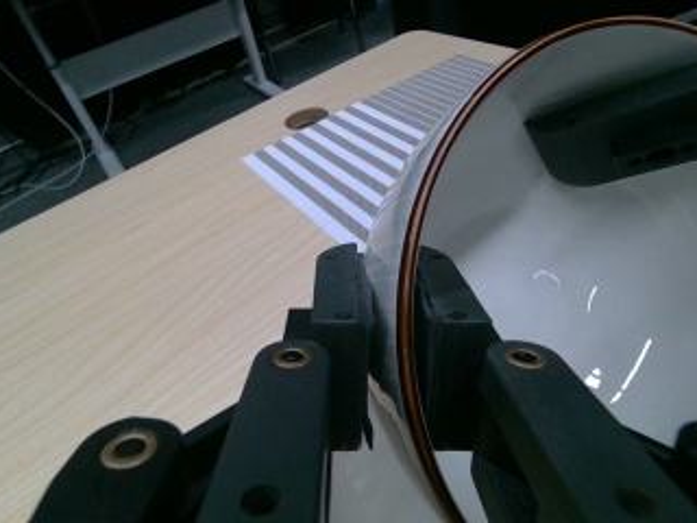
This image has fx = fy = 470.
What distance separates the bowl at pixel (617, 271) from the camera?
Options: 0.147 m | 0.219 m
0.147 m
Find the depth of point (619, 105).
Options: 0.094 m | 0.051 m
0.094 m
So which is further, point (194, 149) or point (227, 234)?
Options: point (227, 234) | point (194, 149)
point (194, 149)
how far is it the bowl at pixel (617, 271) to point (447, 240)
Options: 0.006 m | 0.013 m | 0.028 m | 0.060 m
0.060 m
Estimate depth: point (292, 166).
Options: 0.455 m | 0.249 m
0.455 m
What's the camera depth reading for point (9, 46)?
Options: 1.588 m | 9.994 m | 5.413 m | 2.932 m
1.588 m
